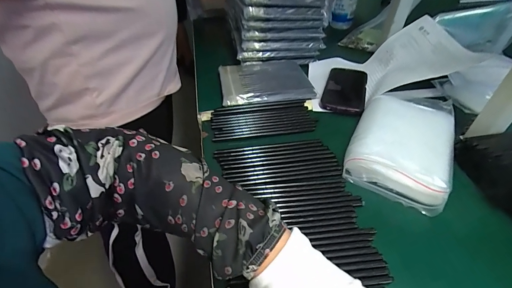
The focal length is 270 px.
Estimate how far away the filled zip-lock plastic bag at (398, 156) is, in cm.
43.2
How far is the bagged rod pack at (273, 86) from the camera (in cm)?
56.3
